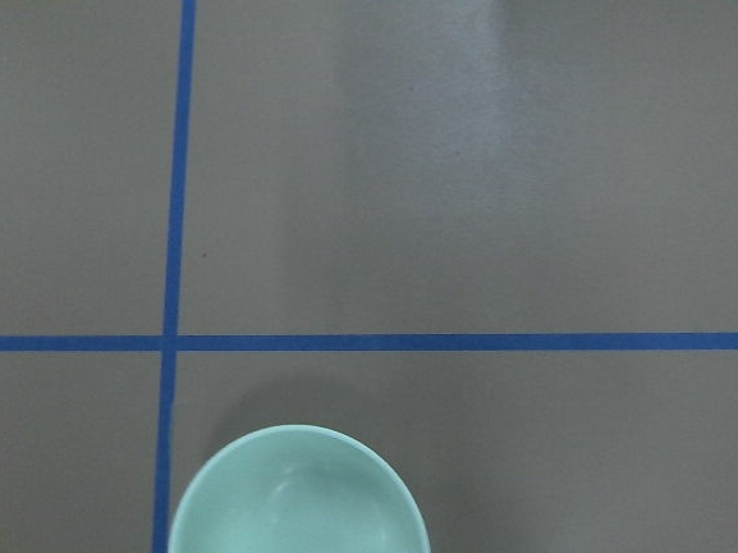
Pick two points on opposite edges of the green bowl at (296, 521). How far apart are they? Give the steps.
Real size ≈ 12.9 cm
Edges: (174, 519), (422, 519)
Size in pixels = 422 - 174 = 248 px
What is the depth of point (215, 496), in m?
0.321
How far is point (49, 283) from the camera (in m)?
0.392
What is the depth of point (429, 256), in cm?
36.9
